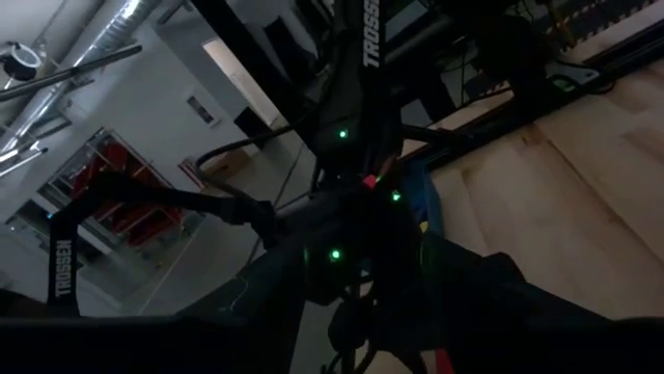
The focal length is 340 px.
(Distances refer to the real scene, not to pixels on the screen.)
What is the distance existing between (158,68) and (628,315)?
5.718m

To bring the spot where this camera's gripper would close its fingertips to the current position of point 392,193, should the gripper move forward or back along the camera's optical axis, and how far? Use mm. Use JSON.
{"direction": "forward", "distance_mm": 181}

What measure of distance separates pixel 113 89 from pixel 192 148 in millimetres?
1311

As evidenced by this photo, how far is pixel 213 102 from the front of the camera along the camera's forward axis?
5173mm

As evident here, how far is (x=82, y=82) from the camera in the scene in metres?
4.680

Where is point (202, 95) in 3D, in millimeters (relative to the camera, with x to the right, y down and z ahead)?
(-2001, -1420, 5115)

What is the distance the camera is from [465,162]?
601 millimetres

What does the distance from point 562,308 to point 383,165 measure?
0.708 ft

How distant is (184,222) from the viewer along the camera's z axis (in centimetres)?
442.3

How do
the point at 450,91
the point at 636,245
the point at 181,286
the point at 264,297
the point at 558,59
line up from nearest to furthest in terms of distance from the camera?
the point at 264,297 → the point at 636,245 → the point at 558,59 → the point at 450,91 → the point at 181,286

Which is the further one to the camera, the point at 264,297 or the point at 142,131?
the point at 142,131

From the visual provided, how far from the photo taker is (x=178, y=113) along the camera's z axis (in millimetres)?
5081

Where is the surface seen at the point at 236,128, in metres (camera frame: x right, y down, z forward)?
(-1.549, -0.947, 5.307)

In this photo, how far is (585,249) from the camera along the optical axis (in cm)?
35.3

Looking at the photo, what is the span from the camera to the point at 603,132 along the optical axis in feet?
1.499

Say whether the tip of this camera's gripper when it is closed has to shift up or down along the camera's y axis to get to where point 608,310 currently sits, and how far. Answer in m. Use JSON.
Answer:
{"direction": "down", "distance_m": 0.090}

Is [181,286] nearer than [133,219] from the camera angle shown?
Yes

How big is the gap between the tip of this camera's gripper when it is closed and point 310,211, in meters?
0.174

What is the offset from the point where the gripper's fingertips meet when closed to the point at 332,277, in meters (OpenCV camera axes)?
(-0.012, 0.047, 0.139)

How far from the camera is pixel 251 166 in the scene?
5.099m

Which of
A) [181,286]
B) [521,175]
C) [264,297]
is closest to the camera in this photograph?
[264,297]

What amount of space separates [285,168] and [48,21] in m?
3.387

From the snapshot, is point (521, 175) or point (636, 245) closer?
point (636, 245)

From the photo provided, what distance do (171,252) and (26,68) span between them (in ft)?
9.279

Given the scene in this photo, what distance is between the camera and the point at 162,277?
12.735ft

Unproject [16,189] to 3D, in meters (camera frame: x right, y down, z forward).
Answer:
(-4.470, 0.012, 4.704)

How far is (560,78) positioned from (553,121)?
0.078m
